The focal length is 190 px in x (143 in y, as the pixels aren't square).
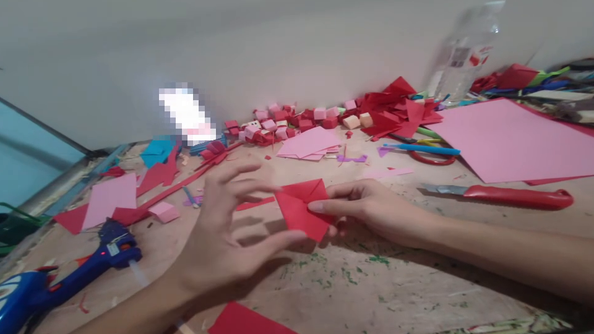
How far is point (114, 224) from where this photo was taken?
0.978ft

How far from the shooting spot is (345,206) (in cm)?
19.4

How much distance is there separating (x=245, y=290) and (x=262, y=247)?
4.03 inches

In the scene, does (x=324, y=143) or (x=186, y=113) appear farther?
(x=186, y=113)

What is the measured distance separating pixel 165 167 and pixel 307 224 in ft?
1.31

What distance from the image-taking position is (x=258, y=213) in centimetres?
29.5

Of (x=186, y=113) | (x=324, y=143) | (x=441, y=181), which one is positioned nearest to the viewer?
(x=441, y=181)

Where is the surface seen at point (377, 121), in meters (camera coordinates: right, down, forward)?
(0.184, -0.137, 0.454)

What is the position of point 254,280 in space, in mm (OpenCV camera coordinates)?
(-48, 173, 209)

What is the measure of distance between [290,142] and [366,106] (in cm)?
23.0

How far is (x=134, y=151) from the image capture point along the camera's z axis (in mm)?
562

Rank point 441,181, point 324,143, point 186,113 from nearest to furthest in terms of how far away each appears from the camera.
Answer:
point 441,181, point 324,143, point 186,113

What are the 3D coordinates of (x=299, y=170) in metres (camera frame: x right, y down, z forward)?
(0.005, 0.010, 0.371)

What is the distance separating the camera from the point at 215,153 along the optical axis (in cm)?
45.9

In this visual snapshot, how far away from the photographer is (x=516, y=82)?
46.6 centimetres

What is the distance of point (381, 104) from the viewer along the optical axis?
1.583 ft

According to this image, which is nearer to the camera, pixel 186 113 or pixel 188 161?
pixel 188 161

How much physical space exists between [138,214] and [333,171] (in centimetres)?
34.3

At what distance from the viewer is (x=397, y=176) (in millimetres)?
316

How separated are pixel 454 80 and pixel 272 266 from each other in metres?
0.61

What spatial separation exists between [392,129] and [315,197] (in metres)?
0.32

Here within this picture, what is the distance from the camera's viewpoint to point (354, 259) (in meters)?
0.21
